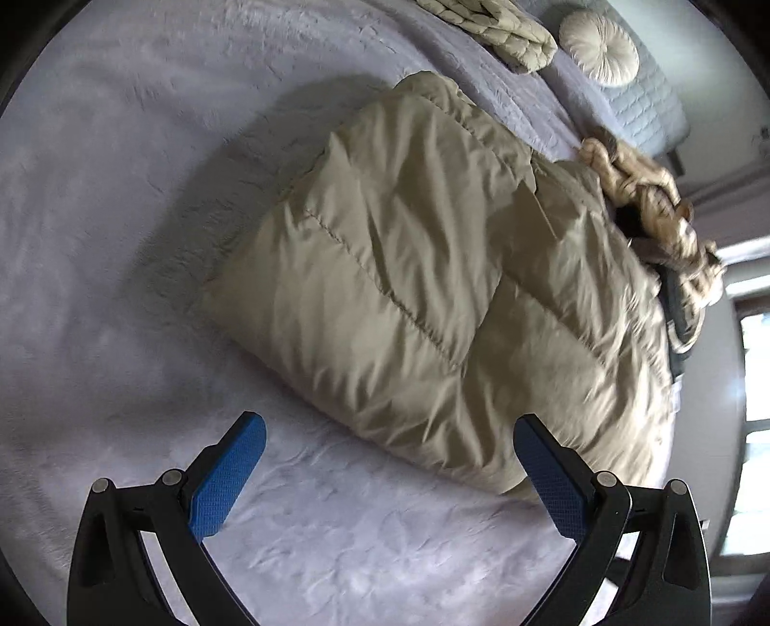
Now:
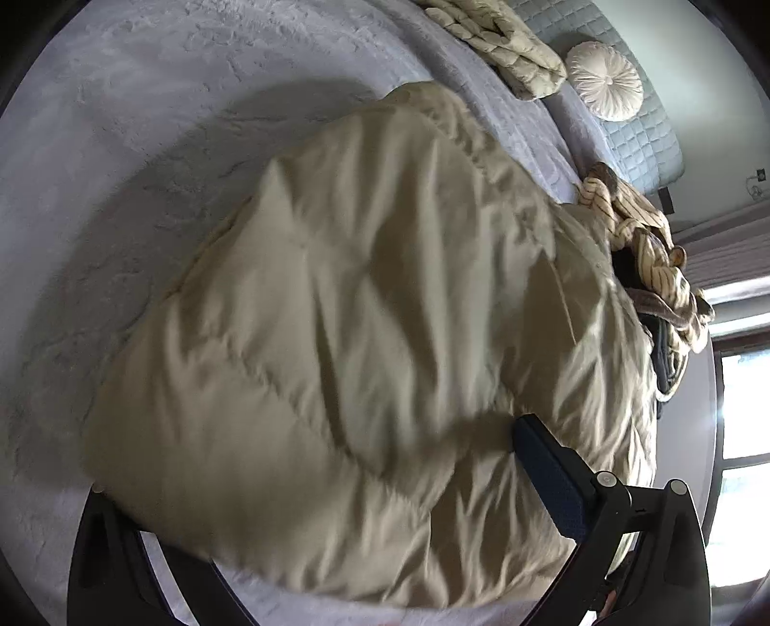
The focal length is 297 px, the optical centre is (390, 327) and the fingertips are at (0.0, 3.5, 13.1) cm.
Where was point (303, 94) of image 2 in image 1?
[332, 88]
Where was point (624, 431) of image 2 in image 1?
[622, 335]
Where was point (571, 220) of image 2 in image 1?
[557, 167]
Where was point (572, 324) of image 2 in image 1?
[554, 230]
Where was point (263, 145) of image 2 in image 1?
[312, 126]
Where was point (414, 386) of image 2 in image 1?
[434, 258]
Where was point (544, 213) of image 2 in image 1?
[523, 158]
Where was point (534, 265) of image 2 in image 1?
[516, 190]
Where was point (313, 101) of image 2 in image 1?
[342, 93]
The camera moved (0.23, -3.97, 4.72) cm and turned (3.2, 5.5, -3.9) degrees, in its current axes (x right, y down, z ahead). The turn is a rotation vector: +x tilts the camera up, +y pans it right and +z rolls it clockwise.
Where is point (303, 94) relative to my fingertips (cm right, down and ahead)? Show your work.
In image 1: (332, 88)
Lens distortion: too large to triangulate
Depth by eye ≈ 13.2 cm
Right of the camera ≈ -5.2 cm
Down from the camera ≈ -14.1 cm
Offset = (right, down, depth) - fingertips = (-5.2, -14.1, 13.2) - (0.0, 3.5, 13.1) = (-5.2, -17.6, 0.1) cm
Between the fingers? no
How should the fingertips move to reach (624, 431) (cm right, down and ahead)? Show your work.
In image 1: (622, 335)
Lens distortion: too large to triangulate
Depth by eye ≈ 13.7 cm
Right of the camera ≈ 15.0 cm
Down from the camera ≈ 6.7 cm
Offset = (right, down, depth) - fingertips = (15.0, 6.7, 13.7) - (0.0, 3.5, 13.1) = (15.0, 3.2, 0.6) cm
Between the fingers? no
